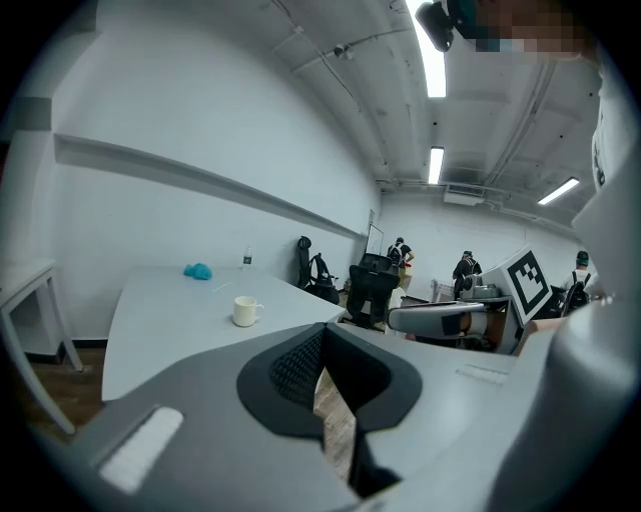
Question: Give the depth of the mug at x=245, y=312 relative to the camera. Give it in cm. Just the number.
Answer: 49.2

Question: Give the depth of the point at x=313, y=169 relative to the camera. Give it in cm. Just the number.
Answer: 182.1

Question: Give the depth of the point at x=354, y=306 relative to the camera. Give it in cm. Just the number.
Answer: 165.9

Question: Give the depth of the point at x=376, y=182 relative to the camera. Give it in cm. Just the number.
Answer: 378.5

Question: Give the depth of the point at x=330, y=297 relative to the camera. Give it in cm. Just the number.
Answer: 184.8

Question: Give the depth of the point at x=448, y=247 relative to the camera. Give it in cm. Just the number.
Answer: 335.7

